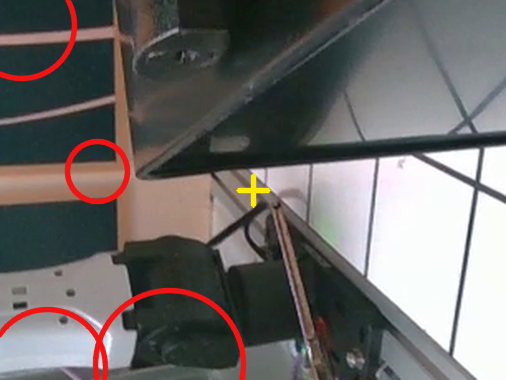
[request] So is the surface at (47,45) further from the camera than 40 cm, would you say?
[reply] Yes.
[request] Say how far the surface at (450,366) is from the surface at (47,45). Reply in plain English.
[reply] Approximately 52.8 cm.
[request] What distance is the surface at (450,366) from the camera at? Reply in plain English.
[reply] It's roughly 34.7 cm from the lens.
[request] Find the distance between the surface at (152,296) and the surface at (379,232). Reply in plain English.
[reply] Roughly 15.5 cm in a straight line.
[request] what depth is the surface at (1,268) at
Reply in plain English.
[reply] It's about 75.3 cm away.
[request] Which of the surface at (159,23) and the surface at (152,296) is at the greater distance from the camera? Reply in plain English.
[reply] The surface at (152,296) is the more distant one.
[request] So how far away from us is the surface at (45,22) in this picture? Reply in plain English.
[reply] 68.3 cm or so.
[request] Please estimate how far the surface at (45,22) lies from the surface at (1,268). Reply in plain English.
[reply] Looks like 27.5 cm.
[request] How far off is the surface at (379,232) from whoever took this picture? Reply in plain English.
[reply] Roughly 41.5 cm from the viewpoint.
